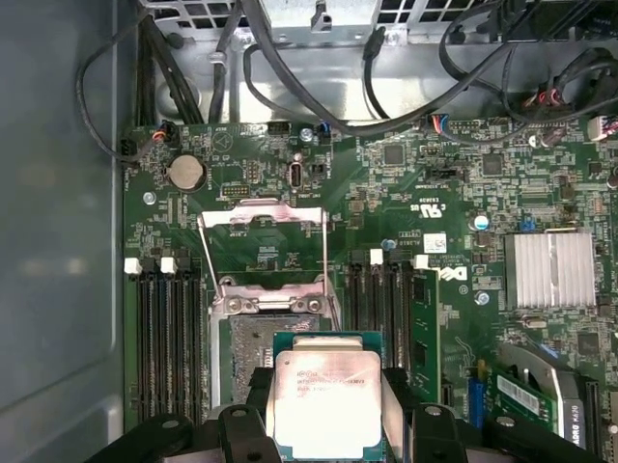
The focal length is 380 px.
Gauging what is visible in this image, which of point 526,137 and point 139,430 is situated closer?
point 139,430

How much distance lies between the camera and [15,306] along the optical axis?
0.148 metres

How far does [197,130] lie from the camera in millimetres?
230

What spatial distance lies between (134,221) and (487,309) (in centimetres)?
21.4

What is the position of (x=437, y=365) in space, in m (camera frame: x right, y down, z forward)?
(0.065, 0.064, 0.188)

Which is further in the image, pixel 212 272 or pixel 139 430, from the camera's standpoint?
pixel 212 272

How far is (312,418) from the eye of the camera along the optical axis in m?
0.153

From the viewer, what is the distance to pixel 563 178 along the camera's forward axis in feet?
0.733

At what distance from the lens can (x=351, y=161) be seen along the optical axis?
0.228 meters

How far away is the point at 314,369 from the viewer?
155 mm

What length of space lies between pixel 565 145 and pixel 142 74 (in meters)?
0.265

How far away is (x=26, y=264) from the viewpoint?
0.153 m

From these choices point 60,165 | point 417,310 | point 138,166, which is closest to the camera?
point 60,165

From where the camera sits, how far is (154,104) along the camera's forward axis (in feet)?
0.811

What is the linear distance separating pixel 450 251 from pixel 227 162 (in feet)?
0.465

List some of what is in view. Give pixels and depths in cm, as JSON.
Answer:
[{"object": "cpu", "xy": [324, 400], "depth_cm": 15.4}, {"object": "dimmer green circuit board", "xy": [455, 194], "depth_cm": 22.5}]

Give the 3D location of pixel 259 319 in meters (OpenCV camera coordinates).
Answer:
(-0.027, 0.048, 0.219)

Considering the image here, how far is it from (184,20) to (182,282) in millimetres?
157
